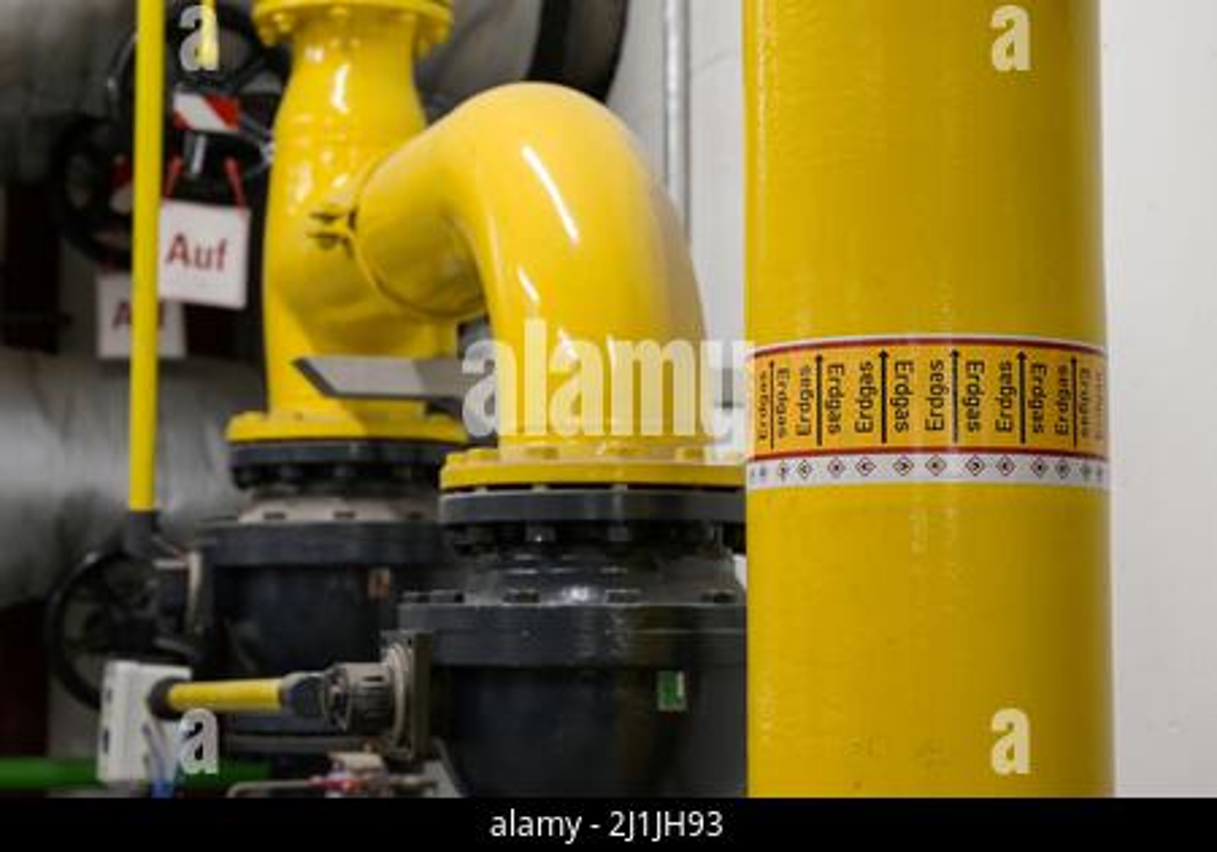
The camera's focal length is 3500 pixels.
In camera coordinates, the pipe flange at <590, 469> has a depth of 328.9 cm.
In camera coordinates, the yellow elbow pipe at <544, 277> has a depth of 338.5 cm.
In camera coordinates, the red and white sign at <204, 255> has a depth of 476.1 cm.
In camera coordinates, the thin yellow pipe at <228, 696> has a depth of 364.2 cm.
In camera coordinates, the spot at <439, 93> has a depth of 475.9 cm.
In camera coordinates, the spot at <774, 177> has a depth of 275.6 cm.
